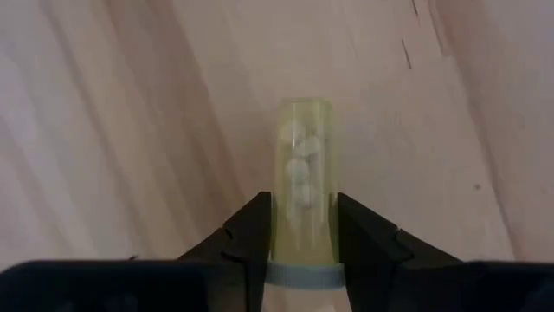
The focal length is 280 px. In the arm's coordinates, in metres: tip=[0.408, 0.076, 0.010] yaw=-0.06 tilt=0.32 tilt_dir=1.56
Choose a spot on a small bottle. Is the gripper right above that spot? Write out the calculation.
Small bottle: pixel (303, 186)
Spot straight below the gripper: (304, 207)
Error right in the image: about -0.002 m
Error up in the image: about 0.010 m
Image right, in the arm's axes = (cos(yaw), sin(yaw)) = (cos(-0.06), sin(-0.06)) = (0.998, -0.060)
Image up, in the arm's axes = (-sin(yaw), cos(yaw)) = (0.060, 0.998)
Move = error right * image right + error up * image up = -0.002 * (0.998, -0.060) + 0.010 * (0.060, 0.998) = (-0.001, 0.010) m
New position = tip + move = (0.408, 0.076) + (-0.001, 0.010) = (0.407, 0.086) m
Distance to move = sqrt((-0.001)^2 + 0.010^2) = 0.010 m
Lined up (within 0.02 m)? 0.010 < 0.02, so yes
